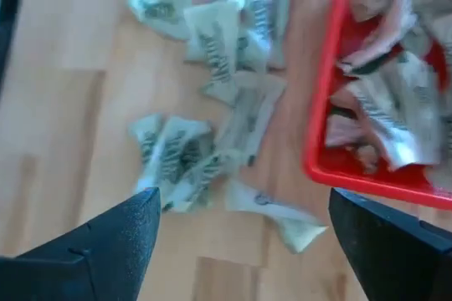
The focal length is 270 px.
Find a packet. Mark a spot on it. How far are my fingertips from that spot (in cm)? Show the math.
Where the fingertips would meet: pixel (248, 197), depth ~ 10.9 cm
Packet: pixel (300, 227), depth ~ 16.2 cm
Forward = object depth - fingertip depth = 16.2 - 10.9 = 5.3 cm
Right of the fingertips ~ 3.7 cm
Down from the fingertips ~ 2.6 cm
Distance = sqrt(forward**2 + right**2 + down**2) = sqrt(5.3**2 + 3.7**2 + 2.6**2) = 7.0 cm
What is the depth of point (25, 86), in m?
0.22
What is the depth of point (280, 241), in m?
0.16
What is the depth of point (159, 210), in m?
0.10
